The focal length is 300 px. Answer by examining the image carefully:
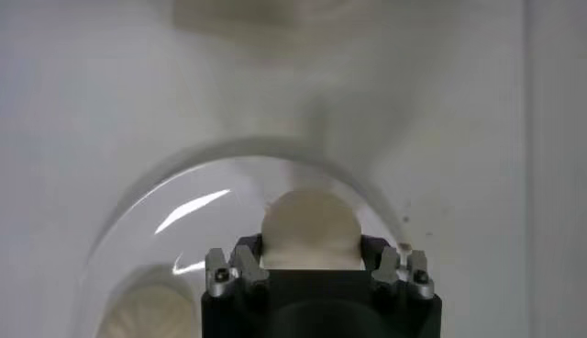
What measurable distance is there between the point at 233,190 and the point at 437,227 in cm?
22.8

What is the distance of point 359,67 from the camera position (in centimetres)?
33.6

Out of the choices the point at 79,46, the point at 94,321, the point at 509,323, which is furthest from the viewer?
the point at 509,323

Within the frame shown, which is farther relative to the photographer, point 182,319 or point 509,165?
point 509,165

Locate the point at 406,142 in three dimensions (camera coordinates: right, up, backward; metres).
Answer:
(0.123, 0.031, -0.337)

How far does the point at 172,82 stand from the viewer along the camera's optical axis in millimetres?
312

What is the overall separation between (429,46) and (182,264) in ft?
1.186

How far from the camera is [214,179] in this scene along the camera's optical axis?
28.7 centimetres

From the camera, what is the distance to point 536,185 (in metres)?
0.346

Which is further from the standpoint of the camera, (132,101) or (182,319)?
(132,101)

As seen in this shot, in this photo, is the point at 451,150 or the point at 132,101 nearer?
the point at 132,101

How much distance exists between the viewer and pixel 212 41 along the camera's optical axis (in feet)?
1.046

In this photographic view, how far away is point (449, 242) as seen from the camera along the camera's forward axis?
1.102 feet

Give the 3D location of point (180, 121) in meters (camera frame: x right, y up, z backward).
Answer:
(-0.121, 0.050, -0.311)

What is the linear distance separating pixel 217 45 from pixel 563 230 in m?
0.439

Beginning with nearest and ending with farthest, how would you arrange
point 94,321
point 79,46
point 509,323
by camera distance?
point 94,321 < point 79,46 < point 509,323

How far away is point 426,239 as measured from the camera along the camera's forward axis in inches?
13.10

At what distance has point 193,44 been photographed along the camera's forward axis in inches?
12.46

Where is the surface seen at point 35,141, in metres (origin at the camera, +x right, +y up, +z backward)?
(-0.259, 0.028, -0.295)

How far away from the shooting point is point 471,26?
355mm

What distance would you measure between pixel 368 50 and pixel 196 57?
18.9 cm

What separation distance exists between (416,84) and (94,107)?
348 mm

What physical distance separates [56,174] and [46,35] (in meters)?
0.141
